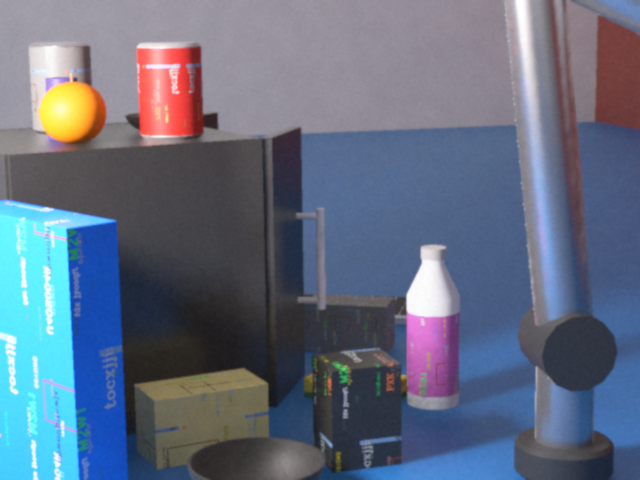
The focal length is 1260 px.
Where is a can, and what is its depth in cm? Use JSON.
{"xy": [170, 90], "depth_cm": 143.2}
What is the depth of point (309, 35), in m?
4.814
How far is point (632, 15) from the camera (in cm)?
116.7
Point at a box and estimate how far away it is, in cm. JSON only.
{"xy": [357, 409], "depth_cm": 130.0}
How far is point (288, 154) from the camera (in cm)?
153.2
